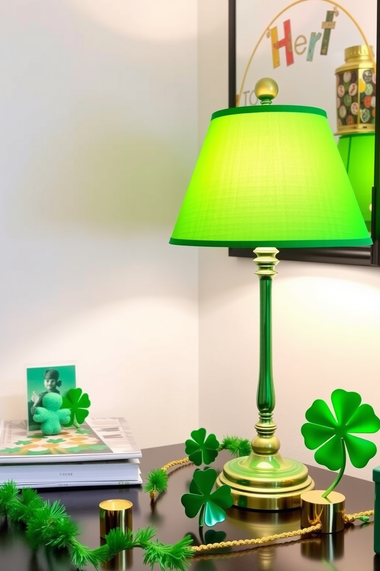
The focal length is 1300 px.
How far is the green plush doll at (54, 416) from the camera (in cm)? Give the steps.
Edges: (59, 395), (36, 422)
Real span: about 6.1 cm
Apparent span = sqrt((59 - 36)^2 + (422 - 395)^2) = 35 px
Depth = focal length * real span / apparent span = 1300 * 6.1 / 35 = 226.6 cm
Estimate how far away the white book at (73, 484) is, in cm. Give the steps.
Edges: (19, 488), (142, 480)
Real span: about 19.5 cm
Apparent span = sqrt((142 - 19)^2 + (488 - 480)^2) = 123 px
Depth = focal length * real span / apparent span = 1300 * 19.5 / 123 = 206.1 cm
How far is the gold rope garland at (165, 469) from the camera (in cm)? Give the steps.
Edges: (149, 495), (187, 457)
Real span: about 9.1 cm
Apparent span = sqrt((187 - 149)^2 + (495 - 457)^2) = 54 px
Depth = focal length * real span / apparent span = 1300 * 9.1 / 54 = 219.1 cm
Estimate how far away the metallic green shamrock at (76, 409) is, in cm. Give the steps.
Edges: (77, 387), (77, 427)
Real span: about 6.9 cm
Apparent span = 427 - 387 = 40 px
Depth = focal length * real span / apparent span = 1300 * 6.9 / 40 = 224.2 cm
